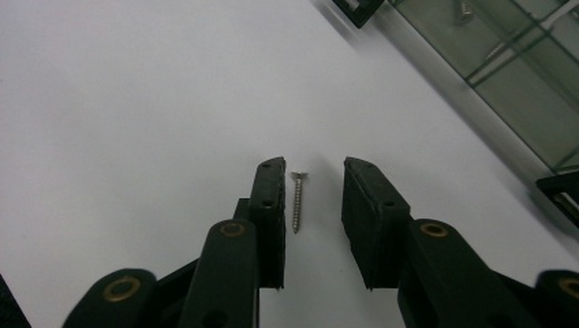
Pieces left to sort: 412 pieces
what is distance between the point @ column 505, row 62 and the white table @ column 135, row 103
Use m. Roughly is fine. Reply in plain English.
~0.15 metres
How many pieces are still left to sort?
412 pieces
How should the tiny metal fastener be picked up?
Close the fingers gently around its shaft so it doesn't slip or roll away.
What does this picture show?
A black two-fingered gripper is positioned around a small metal screw on a white surface, with part of a clear divided container at the upper right.
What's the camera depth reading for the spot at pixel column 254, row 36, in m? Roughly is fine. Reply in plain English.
Around 0.13 metres.
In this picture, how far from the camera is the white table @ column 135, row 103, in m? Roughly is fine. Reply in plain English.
I'd estimate 0.13 metres.
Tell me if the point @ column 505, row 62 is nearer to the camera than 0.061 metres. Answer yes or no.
No
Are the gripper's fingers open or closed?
The gripper's fingers are open.
